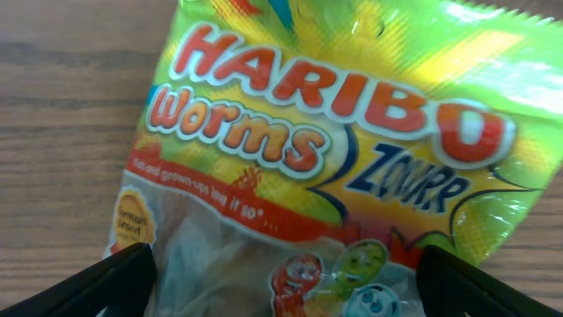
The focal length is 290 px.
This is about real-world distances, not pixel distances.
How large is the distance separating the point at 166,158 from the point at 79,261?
0.225 feet

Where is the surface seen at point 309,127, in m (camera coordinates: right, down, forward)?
(0.007, -0.010, 0.086)

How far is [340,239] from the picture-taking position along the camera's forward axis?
82 mm

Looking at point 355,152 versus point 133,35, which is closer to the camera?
point 355,152

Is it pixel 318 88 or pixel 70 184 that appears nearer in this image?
pixel 318 88

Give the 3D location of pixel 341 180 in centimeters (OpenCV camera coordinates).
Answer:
(1.7, 0.6, 8.3)

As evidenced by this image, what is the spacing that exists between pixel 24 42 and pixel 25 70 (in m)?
0.013

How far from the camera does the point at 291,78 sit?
0.299ft

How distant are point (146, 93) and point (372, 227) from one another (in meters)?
0.104

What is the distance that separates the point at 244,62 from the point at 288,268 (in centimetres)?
6.7

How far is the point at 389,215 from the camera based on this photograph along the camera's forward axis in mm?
83

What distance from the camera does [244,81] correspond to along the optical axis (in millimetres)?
94

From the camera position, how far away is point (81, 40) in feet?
0.413

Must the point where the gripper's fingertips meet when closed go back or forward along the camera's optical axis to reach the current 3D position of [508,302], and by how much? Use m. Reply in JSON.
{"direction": "back", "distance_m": 0.036}

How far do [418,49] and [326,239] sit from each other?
6.6 centimetres

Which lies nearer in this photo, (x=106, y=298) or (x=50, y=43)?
(x=106, y=298)

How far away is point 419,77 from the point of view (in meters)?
0.089

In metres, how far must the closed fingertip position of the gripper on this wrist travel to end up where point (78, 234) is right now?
0.088

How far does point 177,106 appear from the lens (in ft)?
0.315

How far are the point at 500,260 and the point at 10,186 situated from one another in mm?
201

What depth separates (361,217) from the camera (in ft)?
0.270

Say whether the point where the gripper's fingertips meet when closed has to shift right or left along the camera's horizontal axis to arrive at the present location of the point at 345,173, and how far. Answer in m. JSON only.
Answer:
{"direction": "right", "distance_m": 0.019}

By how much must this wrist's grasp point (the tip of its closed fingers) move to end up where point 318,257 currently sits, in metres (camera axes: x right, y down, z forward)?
(0.011, -0.005, -0.013)

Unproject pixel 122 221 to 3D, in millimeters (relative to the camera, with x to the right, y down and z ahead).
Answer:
(-56, 22, 98)

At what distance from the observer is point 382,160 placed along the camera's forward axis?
0.083 metres
